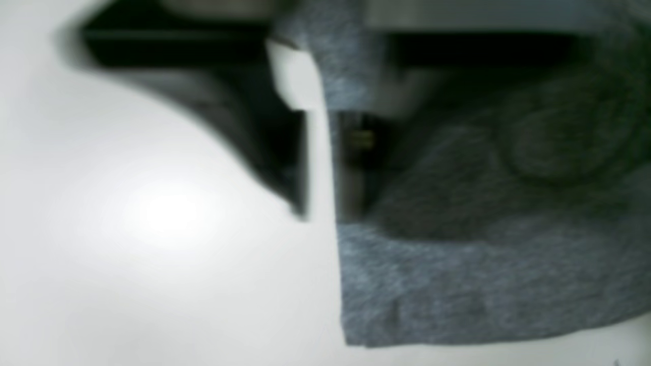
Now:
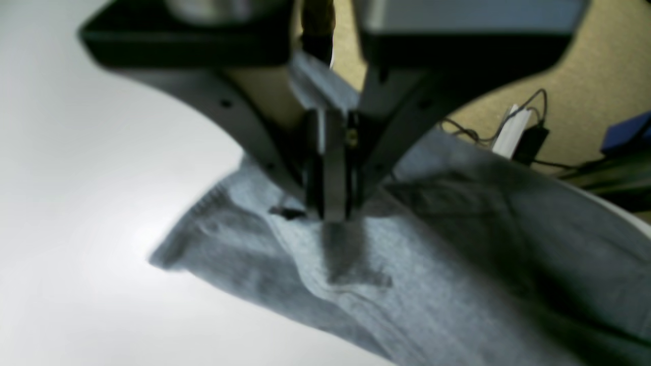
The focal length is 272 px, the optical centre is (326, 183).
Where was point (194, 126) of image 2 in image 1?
out of view
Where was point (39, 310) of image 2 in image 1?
[37, 115]
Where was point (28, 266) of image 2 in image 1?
[33, 71]
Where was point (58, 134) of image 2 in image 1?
out of view
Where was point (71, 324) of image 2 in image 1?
[77, 123]
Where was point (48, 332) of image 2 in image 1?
[44, 137]
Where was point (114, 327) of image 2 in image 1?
[132, 121]
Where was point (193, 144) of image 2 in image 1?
out of view
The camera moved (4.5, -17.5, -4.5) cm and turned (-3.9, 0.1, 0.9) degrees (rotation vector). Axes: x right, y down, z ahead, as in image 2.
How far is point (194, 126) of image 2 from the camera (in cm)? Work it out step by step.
Match in image 1: out of view, so can't triangulate
Depth by eye ≈ 25.3 cm
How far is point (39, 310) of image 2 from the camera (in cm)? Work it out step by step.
Match in image 1: (37, 115)
Lens distortion: small
With the camera's turn undone = (37, 115) rotated by (3.9, -0.1, -0.9) degrees = (29, 100)
Shift in y = 100 - 310 = -210 px
Pixels from centre = 100 - 183 = -83 px
Depth = (focal length · move down - pixels from centre · move ahead) / shift = (272 · (-17.5) - (-83) · (-4.5)) / (-210) = (-4760 - 373.5) / (-210) = -5133.5 / (-210) = 24.4 cm
